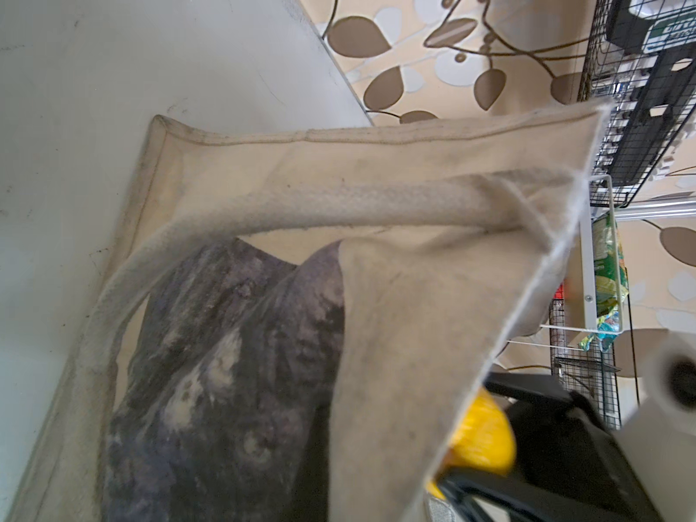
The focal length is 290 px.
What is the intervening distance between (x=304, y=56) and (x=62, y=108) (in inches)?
12.25

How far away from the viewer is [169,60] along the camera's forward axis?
0.254 m

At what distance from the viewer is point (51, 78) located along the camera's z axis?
188 mm

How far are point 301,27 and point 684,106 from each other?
459 millimetres

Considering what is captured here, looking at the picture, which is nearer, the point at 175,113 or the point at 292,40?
the point at 175,113

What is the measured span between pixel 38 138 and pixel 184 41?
152 millimetres

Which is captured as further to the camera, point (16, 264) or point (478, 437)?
point (16, 264)

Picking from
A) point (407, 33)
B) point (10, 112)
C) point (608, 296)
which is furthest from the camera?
point (407, 33)

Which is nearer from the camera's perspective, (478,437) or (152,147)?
(478,437)

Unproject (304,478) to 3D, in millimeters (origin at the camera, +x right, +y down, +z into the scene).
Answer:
(-10, 46, 65)

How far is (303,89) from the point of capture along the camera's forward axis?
0.412m

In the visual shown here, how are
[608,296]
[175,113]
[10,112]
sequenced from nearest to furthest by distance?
[10,112] < [175,113] < [608,296]

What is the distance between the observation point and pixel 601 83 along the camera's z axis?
0.312 metres

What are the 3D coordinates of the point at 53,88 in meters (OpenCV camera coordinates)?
(-0.198, -0.109, 0.189)

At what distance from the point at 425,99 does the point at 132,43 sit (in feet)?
1.573

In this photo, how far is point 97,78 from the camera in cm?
21.0

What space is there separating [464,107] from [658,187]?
1.740ft

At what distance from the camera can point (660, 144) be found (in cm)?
36.4

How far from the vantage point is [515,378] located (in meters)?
0.194

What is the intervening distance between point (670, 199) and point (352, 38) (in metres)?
0.825

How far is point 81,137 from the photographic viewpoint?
200mm

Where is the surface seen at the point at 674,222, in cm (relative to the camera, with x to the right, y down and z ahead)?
(79.4, -8.8, 72.9)

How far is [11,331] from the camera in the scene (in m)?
0.171
